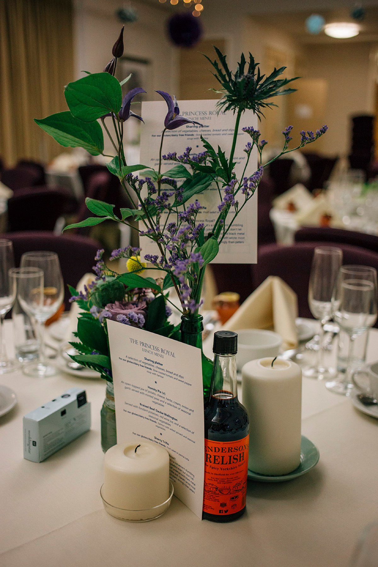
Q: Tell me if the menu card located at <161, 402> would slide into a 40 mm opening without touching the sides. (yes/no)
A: no
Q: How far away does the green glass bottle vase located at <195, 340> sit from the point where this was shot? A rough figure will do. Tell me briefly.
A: About 860 mm from the camera.
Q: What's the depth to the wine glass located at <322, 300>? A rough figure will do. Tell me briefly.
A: Estimated at 1270 mm.
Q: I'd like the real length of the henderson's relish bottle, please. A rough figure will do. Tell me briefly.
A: It comes to about 203 mm.
